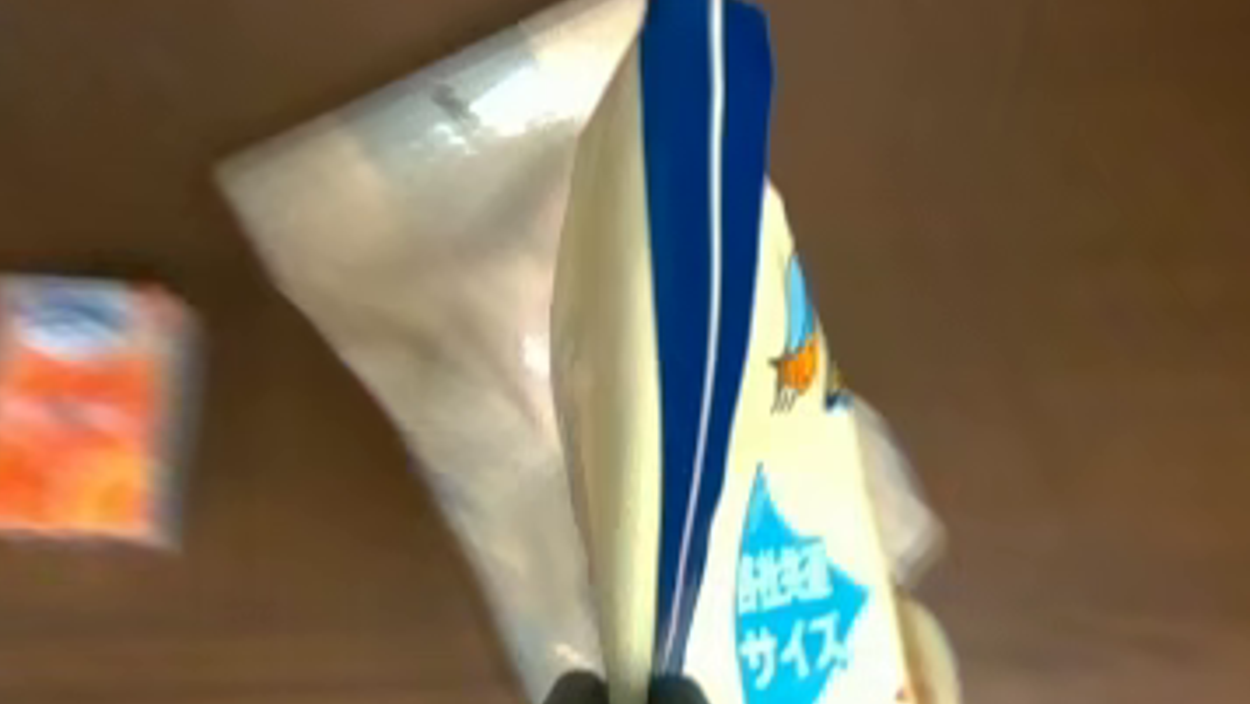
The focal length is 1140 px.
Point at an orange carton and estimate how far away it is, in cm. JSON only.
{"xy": [82, 355], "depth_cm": 33.4}
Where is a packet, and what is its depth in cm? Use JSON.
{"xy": [674, 418], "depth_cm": 9.7}
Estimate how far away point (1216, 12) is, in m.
0.48
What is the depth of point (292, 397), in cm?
37.6
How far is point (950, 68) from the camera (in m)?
0.45
